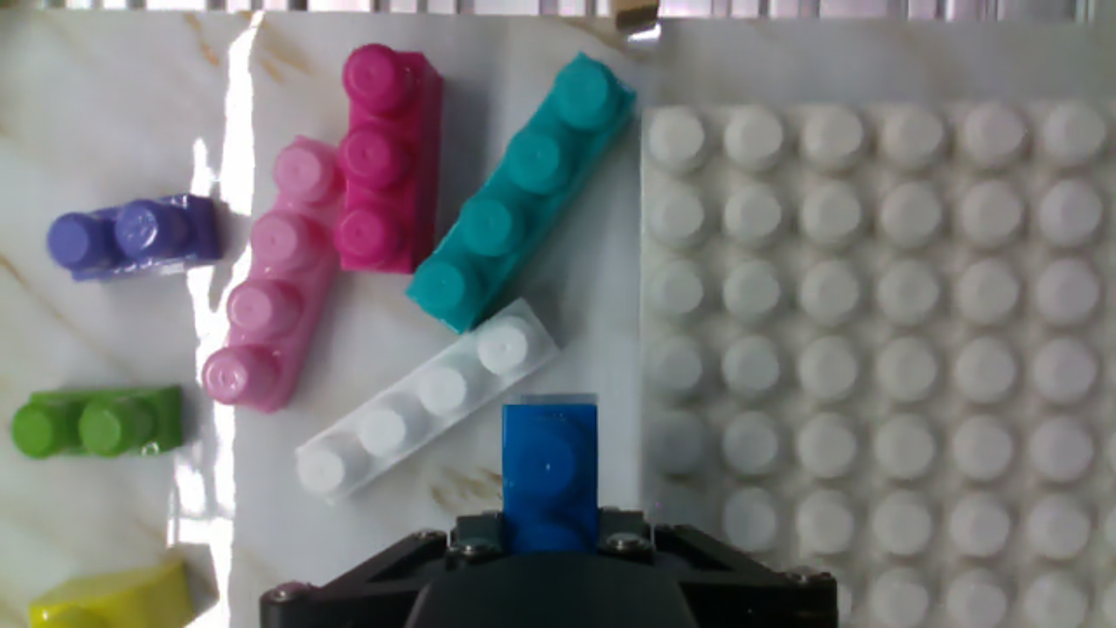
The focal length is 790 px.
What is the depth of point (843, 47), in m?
0.362
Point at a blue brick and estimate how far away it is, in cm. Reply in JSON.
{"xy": [579, 121], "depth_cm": 31.6}
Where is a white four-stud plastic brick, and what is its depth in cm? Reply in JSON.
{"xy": [494, 356], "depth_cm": 33.9}
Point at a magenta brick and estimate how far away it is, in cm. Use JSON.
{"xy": [389, 154], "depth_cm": 31.9}
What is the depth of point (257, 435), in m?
0.385
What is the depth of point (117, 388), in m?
0.378
